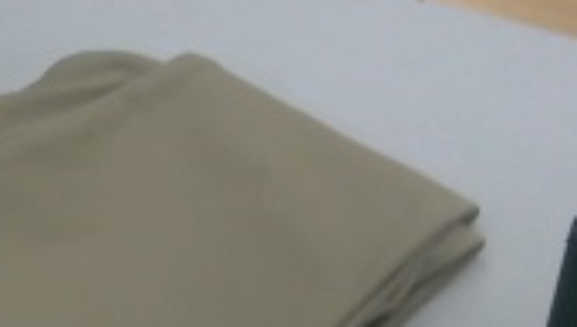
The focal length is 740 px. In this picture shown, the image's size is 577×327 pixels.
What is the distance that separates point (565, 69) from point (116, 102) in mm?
182

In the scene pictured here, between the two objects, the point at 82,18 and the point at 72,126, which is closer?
the point at 72,126

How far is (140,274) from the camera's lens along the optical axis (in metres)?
0.236

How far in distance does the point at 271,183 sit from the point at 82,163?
7.4cm

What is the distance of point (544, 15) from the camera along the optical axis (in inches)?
15.96

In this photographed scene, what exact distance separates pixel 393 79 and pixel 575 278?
9.57 inches

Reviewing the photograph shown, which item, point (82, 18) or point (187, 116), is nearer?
point (187, 116)

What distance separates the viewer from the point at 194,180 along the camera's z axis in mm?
273

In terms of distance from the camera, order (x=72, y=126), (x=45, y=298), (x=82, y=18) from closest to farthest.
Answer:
(x=45, y=298) → (x=72, y=126) → (x=82, y=18)

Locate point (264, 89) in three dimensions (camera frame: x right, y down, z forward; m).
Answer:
(-0.011, -0.031, 0.322)

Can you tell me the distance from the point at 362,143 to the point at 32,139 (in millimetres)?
130

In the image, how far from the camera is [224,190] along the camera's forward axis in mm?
269

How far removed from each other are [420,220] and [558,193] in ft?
0.160

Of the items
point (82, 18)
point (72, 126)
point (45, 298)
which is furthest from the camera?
point (82, 18)

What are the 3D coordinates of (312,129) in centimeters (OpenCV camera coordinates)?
(0.8, -1.3, 29.6)

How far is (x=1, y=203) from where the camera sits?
261mm

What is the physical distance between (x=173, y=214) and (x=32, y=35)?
0.157m

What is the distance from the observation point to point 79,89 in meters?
0.316

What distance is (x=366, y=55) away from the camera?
34.2 centimetres

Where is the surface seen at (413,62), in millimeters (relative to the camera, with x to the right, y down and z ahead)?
(50, -42, 337)

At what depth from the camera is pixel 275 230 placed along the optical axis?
254 millimetres

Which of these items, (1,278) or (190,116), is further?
(190,116)

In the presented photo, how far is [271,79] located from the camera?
0.328 meters
